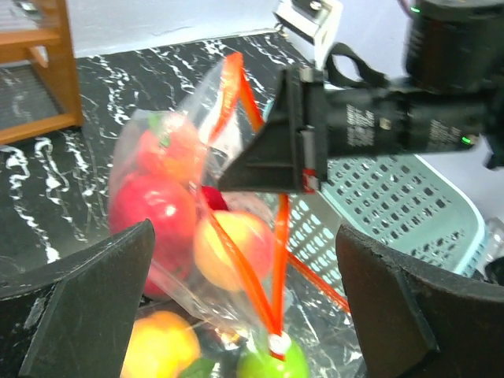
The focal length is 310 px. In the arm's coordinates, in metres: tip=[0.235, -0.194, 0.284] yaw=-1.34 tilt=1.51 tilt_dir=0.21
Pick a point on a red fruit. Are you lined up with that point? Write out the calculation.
Red fruit: pixel (214, 198)
Where the gripper would land if lowered straight down: (177, 326)
Gap right in the image ≈ 0.005 m
Gap up in the image ≈ 0.085 m
Image right, in the arm's axes = (cos(yaw), sin(yaw)) = (cos(-1.34), sin(-1.34)) = (0.229, -0.973)
Image up, in the arm's axes = (-sin(yaw), cos(yaw)) = (0.973, 0.229)
Move = gap right * image right + gap up * image up = 0.005 * (0.229, -0.973) + 0.085 * (0.973, 0.229) = (0.084, 0.015) m
Target = tip + move = (0.235, -0.194) + (0.084, 0.015) = (0.319, -0.179) m
Length of the move = sqrt(0.084^2 + 0.015^2) = 0.085 m
Lined up (within 0.02 m)? 0.085 >= 0.02, so no
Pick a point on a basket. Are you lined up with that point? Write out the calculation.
Basket: pixel (394, 198)
Where the gripper would land if lowered straight down: (177, 326)
Gap right in the image ≈ 0.292 m
Gap up in the image ≈ 0.195 m
Image right, in the arm's axes = (cos(yaw), sin(yaw)) = (cos(-1.34), sin(-1.34)) = (0.229, -0.973)
Image up, in the arm's axes = (-sin(yaw), cos(yaw)) = (0.973, 0.229)
Move = gap right * image right + gap up * image up = 0.292 * (0.229, -0.973) + 0.195 * (0.973, 0.229) = (0.257, -0.239) m
Target = tip + move = (0.235, -0.194) + (0.257, -0.239) = (0.492, -0.433) m
Length of the move = sqrt(0.257^2 + (-0.239)^2) = 0.351 m
Lined up (within 0.02 m)? 0.351 >= 0.02, so no
